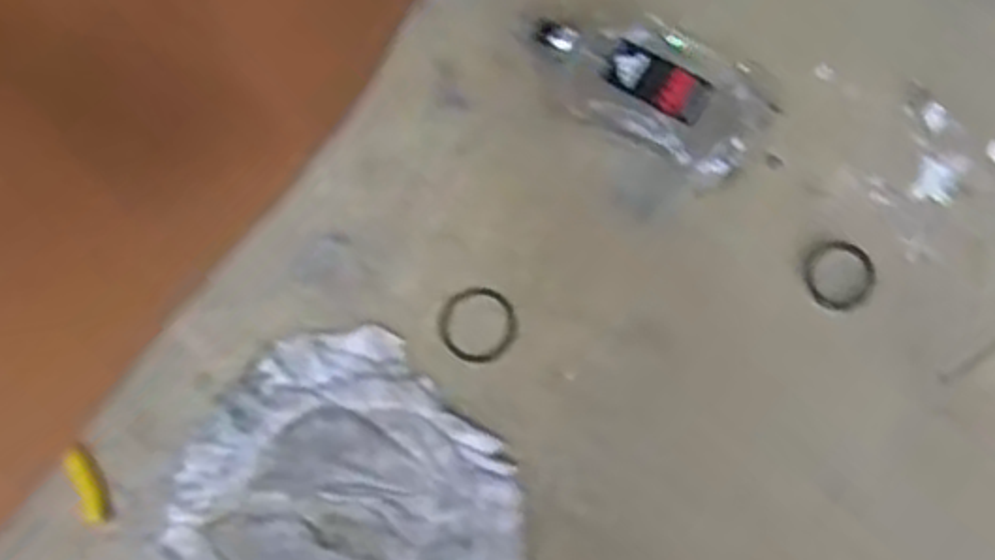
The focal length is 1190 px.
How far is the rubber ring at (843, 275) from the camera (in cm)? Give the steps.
Edge pixels: (801, 274), (876, 274)
Physical size ≈ 3.7 cm
Apparent size = 876 - 801 = 75 px
Distance = focal length * physical size / apparent size = 1190 * 3.7 / 75 = 58.7 cm
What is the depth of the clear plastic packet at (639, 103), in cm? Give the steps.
Edge pixels: (535, 21), (756, 145)
Physical size ≈ 12.8 cm
Apparent size = sqrt((756 - 535)^2 + (145 - 21)^2) = 253 px
Distance = focal length * physical size / apparent size = 1190 * 12.8 / 253 = 60.2 cm
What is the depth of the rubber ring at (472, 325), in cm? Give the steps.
Edge pixels: (436, 325), (518, 325)
Physical size ≈ 4.0 cm
Apparent size = 518 - 436 = 82 px
Distance = focal length * physical size / apparent size = 1190 * 4.0 / 82 = 58.0 cm
